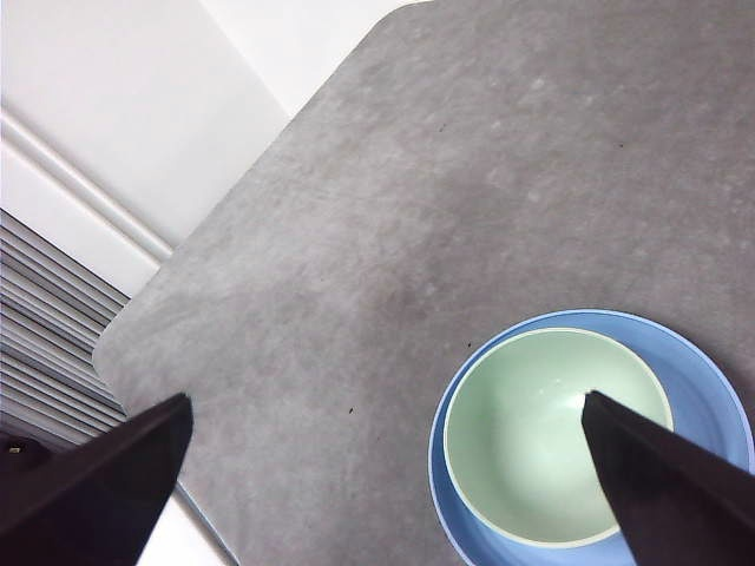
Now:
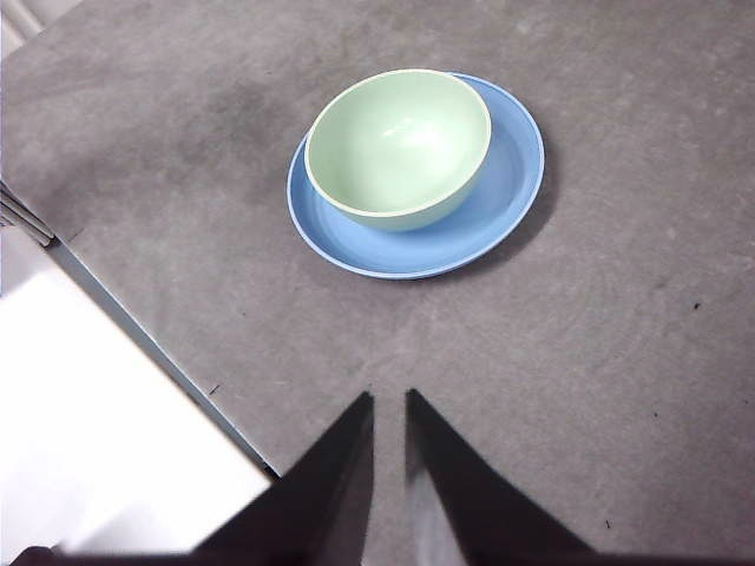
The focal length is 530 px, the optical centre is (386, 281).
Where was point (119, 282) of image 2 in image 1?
[209, 502]
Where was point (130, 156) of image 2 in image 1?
[217, 376]
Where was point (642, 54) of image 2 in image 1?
[652, 199]
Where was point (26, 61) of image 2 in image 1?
[143, 302]
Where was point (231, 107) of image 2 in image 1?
[293, 318]
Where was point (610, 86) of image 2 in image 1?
[625, 238]
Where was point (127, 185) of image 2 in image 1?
[215, 404]
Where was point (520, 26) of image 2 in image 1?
[530, 194]
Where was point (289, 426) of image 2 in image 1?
out of view
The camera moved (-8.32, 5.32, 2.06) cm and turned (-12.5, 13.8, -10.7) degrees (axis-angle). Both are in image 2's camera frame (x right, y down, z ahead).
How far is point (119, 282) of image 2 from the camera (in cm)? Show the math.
Same point in image 1: (209, 502)
Lens distortion: small
Corrected for the turn = (209, 502) rotated by (12.5, -13.8, 10.7) degrees = (37, 344)
Disparity in x = 37 - 119 = -82 px
Pixels from centre = 37 - 386 = -349 px
Depth = (focal length * move right - pixels from centre * move ahead) / disparity = (530 * (-8.32) - (-349) * 2.06) / (-82) = (-4409.6 - (-718.94)) / (-82) = -3690.66 / (-82) = 45.0 cm
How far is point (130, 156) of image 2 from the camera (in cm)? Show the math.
Same point in image 1: (217, 376)
Lens distortion: small
Corrected for the turn = (217, 376) rotated by (12.5, -13.8, 10.7) degrees = (58, 214)
Disparity in x = 58 - 130 = -72 px
Pixels from centre = 58 - 386 = -328 px
Depth = (focal length * move right - pixels from centre * move ahead) / disparity = (530 * (-8.32) - (-328) * 2.06) / (-72) = (-4409.6 - (-675.68)) / (-72) = -3733.92 / (-72) = 51.9 cm
